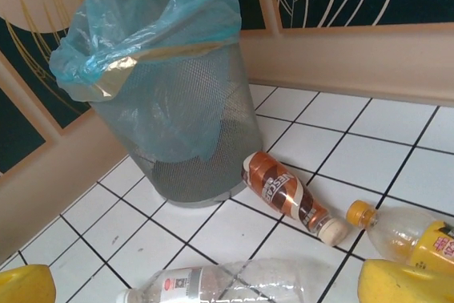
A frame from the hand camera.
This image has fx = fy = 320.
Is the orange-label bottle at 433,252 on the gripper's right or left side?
Right
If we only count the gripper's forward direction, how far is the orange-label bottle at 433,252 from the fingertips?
6.1 inches
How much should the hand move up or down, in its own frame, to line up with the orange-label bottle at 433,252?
Down 5.1 inches
